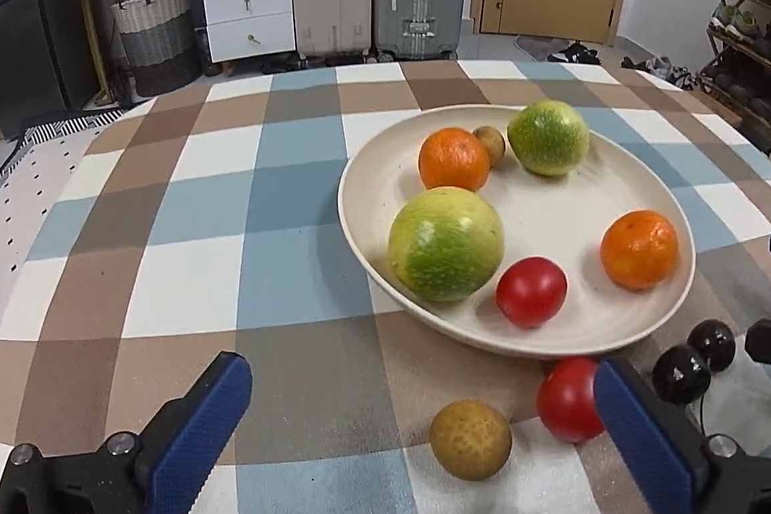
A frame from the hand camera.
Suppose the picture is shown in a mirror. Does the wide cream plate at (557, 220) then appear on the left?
yes
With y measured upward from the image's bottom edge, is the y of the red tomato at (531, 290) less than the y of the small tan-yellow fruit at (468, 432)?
no
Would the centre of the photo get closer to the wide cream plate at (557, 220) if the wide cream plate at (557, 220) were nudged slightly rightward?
no
